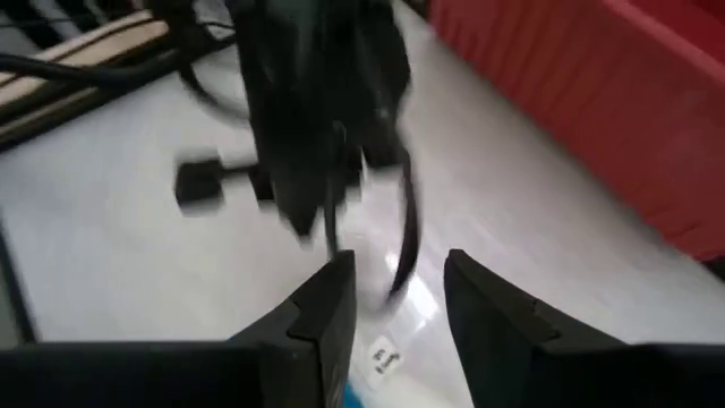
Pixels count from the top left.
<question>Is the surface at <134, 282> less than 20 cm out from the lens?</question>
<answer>No</answer>
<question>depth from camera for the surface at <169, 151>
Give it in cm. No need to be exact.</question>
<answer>54 cm.</answer>
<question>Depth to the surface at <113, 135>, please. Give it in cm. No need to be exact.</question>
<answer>It's about 56 cm away.</answer>
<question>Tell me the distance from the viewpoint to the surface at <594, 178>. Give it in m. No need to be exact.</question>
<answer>I'd estimate 0.53 m.</answer>
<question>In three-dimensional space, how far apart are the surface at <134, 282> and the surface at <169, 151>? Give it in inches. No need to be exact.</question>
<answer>Straight line: 8 in.</answer>
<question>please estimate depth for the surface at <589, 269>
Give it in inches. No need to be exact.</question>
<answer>Depth: 19 in.</answer>
